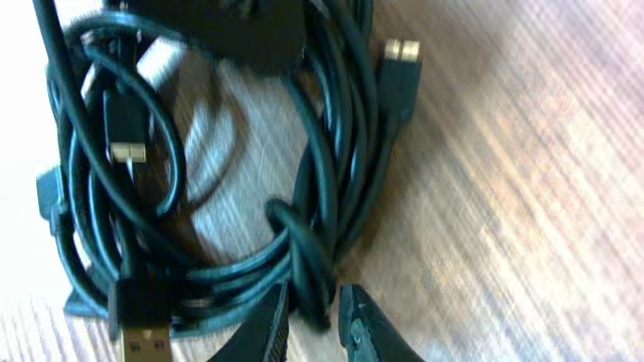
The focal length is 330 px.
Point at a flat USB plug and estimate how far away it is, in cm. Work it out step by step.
Position in the image: (142, 337)
Edge pixels: (110, 320), (170, 319)
Apparent span = √((170 - 110)² + (320 - 319)²) = 60 px
Physical span ≈ 1.9 cm
Distance from the camera = focal length · physical span / apparent span = 330 · 1.9 / 60 = 10.4 cm
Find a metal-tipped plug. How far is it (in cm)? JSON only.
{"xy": [401, 50], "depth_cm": 11.3}
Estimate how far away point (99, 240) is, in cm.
12.1
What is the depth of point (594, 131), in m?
0.103
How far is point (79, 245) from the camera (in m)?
0.140
